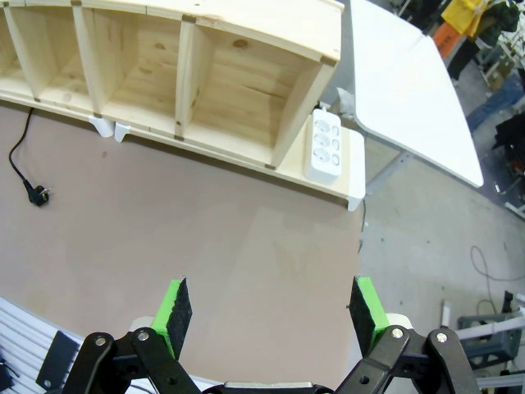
Prompt: How far does the small black plug at pixel <38, 196> lie from the point of view of this shot?
Response: 18.3 inches

Prompt: How far does the white power strip at pixel <323, 158> lie from the point of view of this shot?
Response: 23.5 inches

Prompt: Would the white power strip at pixel <323, 158> go between two walls 7 inches apart? (yes/no)
Response: Yes

